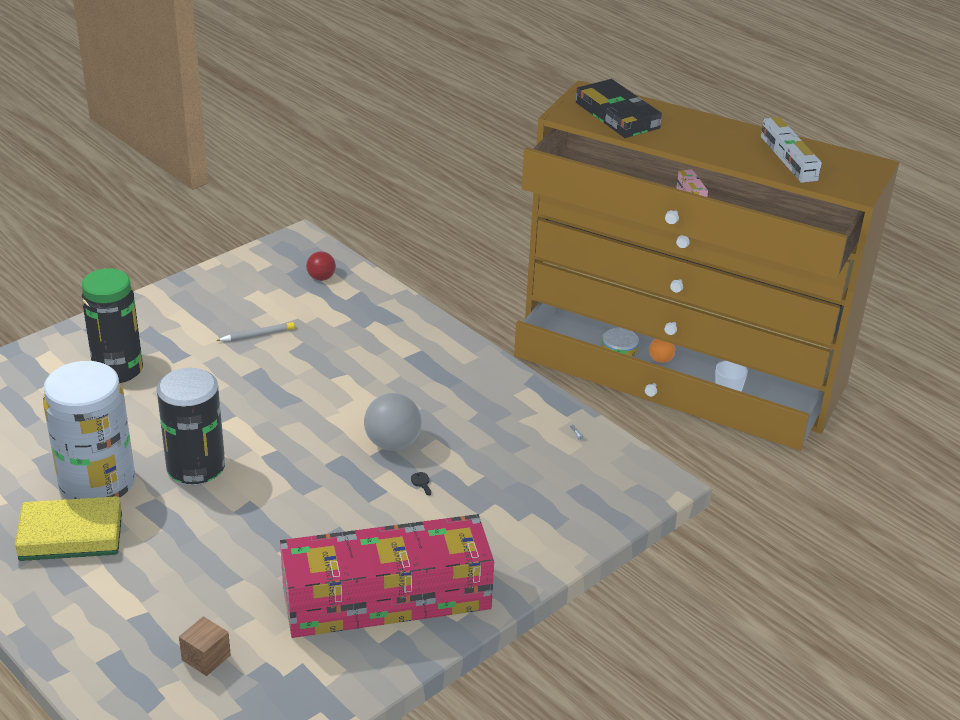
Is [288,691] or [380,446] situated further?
[380,446]

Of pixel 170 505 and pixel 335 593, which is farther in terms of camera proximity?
pixel 170 505

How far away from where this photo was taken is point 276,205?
153.68 inches

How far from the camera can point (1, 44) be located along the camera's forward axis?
461.6cm

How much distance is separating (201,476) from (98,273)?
290mm

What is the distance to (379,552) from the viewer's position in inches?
58.23

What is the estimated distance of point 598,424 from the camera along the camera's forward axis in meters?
1.764

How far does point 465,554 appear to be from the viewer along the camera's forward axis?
4.859 ft

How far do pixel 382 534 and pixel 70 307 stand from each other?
2204mm

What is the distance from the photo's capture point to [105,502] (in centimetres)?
158.9

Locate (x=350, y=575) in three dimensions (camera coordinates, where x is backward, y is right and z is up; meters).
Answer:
(-1.452, -0.128, -0.213)

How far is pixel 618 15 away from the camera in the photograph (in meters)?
4.958

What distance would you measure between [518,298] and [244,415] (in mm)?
1892

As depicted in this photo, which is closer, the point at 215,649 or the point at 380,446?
the point at 215,649

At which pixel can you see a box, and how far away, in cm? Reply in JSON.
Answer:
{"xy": [386, 575], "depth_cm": 145.4}

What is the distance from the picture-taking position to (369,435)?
1687mm

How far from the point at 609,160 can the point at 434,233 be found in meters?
0.737

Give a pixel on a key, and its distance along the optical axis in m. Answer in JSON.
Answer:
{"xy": [421, 481], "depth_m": 1.665}

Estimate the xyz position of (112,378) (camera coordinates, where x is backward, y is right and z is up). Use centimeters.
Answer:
(-156.8, -39.2, -2.0)
